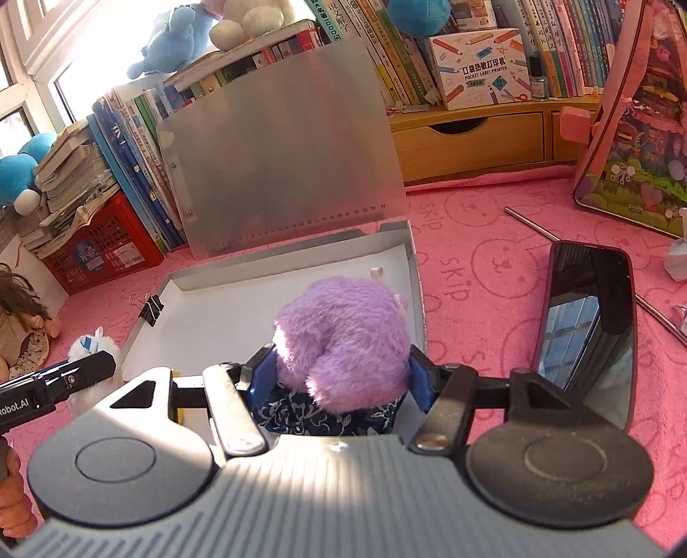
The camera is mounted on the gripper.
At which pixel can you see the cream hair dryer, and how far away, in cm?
I'd need a view that shows the cream hair dryer, and this one doesn't.
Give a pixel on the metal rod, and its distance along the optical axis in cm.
(533, 225), 27.5 centimetres
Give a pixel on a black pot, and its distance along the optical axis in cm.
The camera can't see the black pot from here.
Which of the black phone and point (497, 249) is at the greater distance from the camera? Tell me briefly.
For the black phone versus point (497, 249), the deeper object is point (497, 249).
